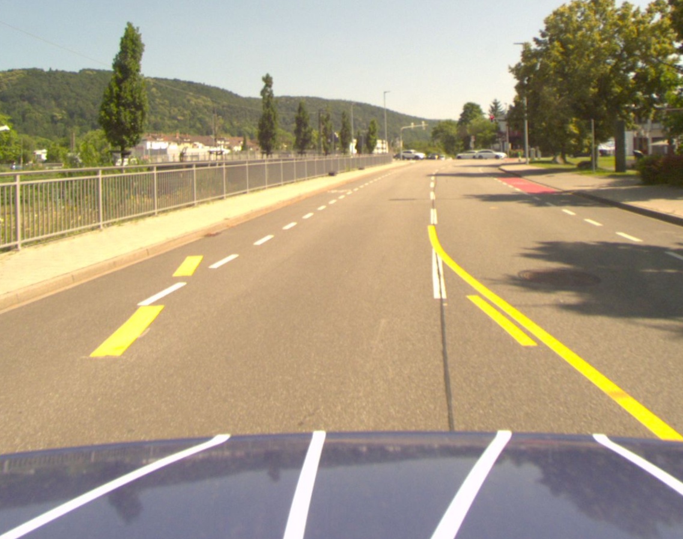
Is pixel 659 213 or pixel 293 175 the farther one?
pixel 293 175

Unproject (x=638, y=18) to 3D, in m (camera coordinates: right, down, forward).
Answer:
(16.50, -13.95, 28.94)

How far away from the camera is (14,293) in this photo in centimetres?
675

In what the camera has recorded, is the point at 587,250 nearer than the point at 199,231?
Yes

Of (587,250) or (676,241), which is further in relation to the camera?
(676,241)

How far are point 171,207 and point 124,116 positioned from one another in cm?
325

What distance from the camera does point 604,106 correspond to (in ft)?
100

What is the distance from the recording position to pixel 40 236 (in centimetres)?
1130

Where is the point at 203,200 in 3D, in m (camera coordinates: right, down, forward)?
(-4.29, -2.15, 16.61)

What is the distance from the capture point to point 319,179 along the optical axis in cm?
3124

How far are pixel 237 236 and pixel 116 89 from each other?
707 centimetres

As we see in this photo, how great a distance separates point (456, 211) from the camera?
49.2 ft

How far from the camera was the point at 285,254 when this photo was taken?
31.0ft

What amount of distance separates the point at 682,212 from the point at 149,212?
12.7 m

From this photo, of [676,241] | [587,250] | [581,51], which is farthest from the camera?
[581,51]

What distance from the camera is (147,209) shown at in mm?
13796

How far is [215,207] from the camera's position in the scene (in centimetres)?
1660

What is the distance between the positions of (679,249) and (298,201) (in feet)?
41.3

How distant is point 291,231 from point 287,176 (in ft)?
47.7

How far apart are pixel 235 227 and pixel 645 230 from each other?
8.88 metres

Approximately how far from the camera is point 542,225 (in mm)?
12261

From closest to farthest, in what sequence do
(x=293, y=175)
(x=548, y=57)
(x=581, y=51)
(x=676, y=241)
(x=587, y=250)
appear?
(x=587, y=250) < (x=676, y=241) < (x=293, y=175) < (x=581, y=51) < (x=548, y=57)

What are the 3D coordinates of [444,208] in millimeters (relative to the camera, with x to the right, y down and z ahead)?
(2949, -1838, 15919)
